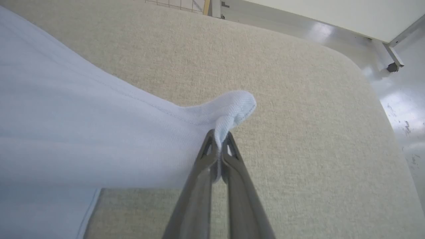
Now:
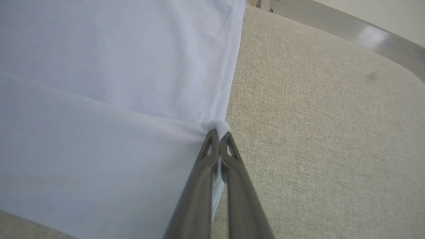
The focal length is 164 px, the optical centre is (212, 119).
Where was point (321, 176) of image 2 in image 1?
[258, 144]
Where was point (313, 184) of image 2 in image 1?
[251, 152]
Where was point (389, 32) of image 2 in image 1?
[333, 25]
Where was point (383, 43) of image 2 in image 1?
[331, 36]
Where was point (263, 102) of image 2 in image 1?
[202, 89]
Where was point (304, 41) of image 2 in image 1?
[240, 37]
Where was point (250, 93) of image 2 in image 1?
[190, 83]
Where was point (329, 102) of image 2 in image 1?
[262, 84]
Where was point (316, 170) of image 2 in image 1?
[253, 140]
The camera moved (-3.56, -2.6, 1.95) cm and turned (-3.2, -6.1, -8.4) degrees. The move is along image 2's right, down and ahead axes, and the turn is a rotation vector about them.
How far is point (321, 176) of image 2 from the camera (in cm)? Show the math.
In image 1: (258, 144)
Lens distortion: small
With the camera's turn undone = (258, 144) rotated by (3.2, 6.1, 8.4) degrees = (273, 143)
Parallax in x = 273 - 321 = -48 px
Pixels from centre = 273 - 212 = 61 px
Depth = (focal length · move right - pixels from centre · move ahead) / parallax = (164 · (-3.56) - 61 · 1.95) / (-48) = (-583.84 - 118.95) / (-48) = -702.79 / (-48) = 14.6 cm
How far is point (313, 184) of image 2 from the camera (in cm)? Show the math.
In image 1: (251, 152)
Lens distortion: small
With the camera's turn undone = (251, 152) rotated by (3.2, 6.1, 8.4) degrees = (265, 150)
Parallax in x = 265 - 313 = -48 px
Pixels from centre = 265 - 212 = 53 px
Depth = (focal length · move right - pixels from centre · move ahead) / parallax = (164 · (-3.56) - 53 · 1.95) / (-48) = (-583.84 - 103.35) / (-48) = -687.19 / (-48) = 14.3 cm
